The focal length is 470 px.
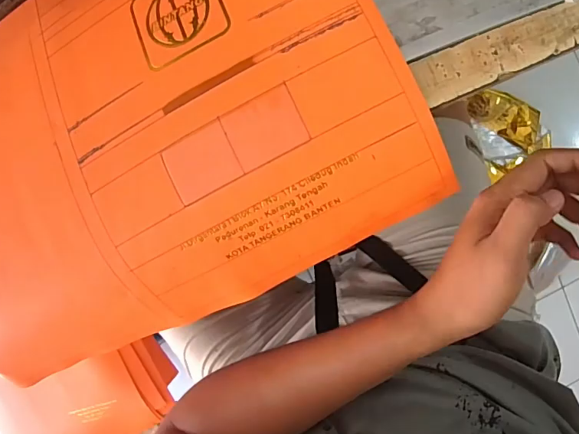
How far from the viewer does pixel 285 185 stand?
310 millimetres

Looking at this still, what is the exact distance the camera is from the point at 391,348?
0.30 meters

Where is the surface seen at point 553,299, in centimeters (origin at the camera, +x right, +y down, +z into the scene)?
(69.0, 24.3, 111.1)

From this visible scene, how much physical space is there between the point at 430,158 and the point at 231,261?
0.520 feet

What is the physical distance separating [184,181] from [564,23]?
0.948 ft

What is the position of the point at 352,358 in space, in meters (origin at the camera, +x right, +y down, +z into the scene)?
(0.039, 0.097, 0.313)

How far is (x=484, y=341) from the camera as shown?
423 millimetres

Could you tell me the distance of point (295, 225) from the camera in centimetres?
32.9

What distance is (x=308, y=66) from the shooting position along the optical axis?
29.5 cm

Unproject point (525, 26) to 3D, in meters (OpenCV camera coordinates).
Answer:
(0.158, -0.130, 0.274)

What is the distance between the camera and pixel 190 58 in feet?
1.01

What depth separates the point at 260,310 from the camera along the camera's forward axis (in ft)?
1.79

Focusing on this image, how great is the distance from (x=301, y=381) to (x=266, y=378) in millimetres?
29

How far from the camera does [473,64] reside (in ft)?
0.93

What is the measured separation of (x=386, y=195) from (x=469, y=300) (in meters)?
0.10

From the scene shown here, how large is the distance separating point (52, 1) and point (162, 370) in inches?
25.72

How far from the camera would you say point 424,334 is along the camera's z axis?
0.29m
